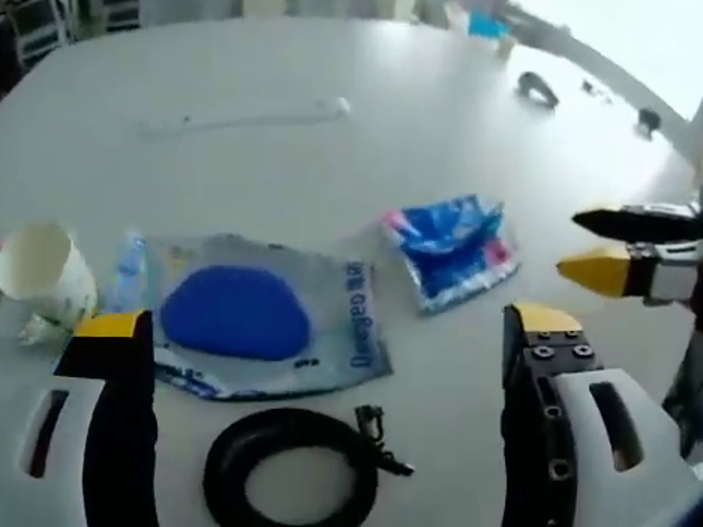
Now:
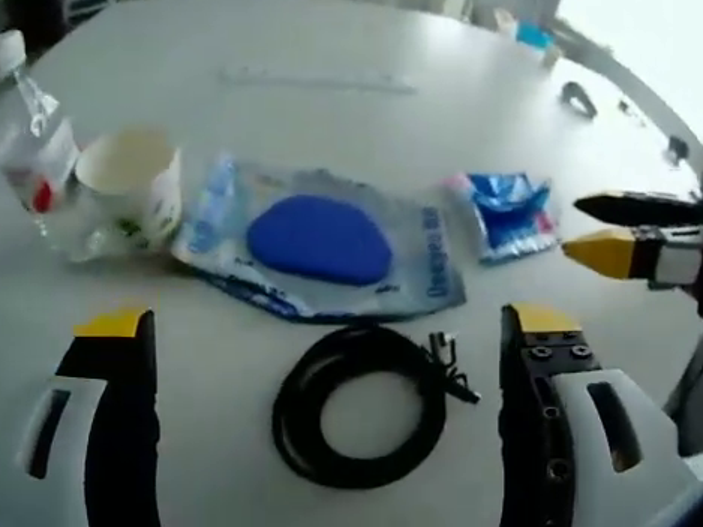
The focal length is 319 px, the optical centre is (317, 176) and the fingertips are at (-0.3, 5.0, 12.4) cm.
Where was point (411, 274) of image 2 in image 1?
[333, 343]
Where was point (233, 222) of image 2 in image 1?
[147, 302]
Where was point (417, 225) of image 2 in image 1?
[339, 286]
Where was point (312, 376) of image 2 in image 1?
[234, 454]
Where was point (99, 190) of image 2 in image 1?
[14, 296]
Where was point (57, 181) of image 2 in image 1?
out of view
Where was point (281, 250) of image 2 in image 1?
[194, 330]
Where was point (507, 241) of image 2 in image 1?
[450, 285]
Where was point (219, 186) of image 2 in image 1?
[131, 265]
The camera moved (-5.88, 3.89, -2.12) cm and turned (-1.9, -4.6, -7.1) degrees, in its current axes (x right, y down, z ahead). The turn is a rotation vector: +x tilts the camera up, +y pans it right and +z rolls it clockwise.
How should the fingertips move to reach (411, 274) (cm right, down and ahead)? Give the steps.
In image 1: (333, 343)
Lens distortion: too large to triangulate
Depth by eye ≈ 23.0 cm
Right of the camera ≈ 7.3 cm
Down from the camera ≈ 7.6 cm
Offset = (right, down, depth) - fingertips = (7.3, 7.6, 23.0) - (-0.3, 5.0, 12.4) = (7.6, 2.6, 10.6) cm
Would closing now pinch that exact spot? no
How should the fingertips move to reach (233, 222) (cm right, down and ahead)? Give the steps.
In image 1: (147, 302)
Lens distortion: too large to triangulate
Depth by eye ≈ 24.0 cm
Right of the camera ≈ -6.6 cm
Down from the camera ≈ 3.6 cm
Offset = (right, down, depth) - fingertips = (-6.6, 3.6, 24.0) - (-0.3, 5.0, 12.4) = (-6.3, -1.4, 11.6) cm
Would closing now pinch that exact spot? no
